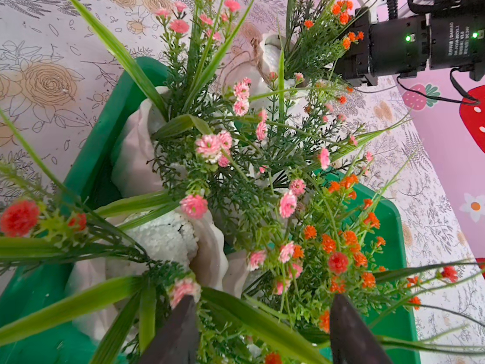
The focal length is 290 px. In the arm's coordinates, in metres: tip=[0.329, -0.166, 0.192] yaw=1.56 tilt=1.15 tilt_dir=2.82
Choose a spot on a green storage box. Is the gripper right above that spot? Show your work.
Green storage box: at (45, 362)
Spot straight below the gripper: (207, 314)
Gap right in the image ≈ -0.049 m
Gap up in the image ≈ -0.020 m
Image right, in the arm's axes = (cos(yaw), sin(yaw)) = (cos(1.56), sin(1.56)) = (0.011, 1.000)
Image up, in the arm's axes = (-sin(yaw), cos(yaw)) = (-1.000, 0.011)
Move = gap right · image right + gap up · image up = -0.049 · (0.011, 1.000) + (-0.020) · (-1.000, 0.011) = (0.019, -0.049) m
Target = tip + move = (0.329, -0.166) + (0.019, -0.049) = (0.348, -0.215) m
Length of the move = √(0.019² + (-0.049)²) = 0.053 m
Lined up (within 0.02 m)? 0.053 ≥ 0.02, so no
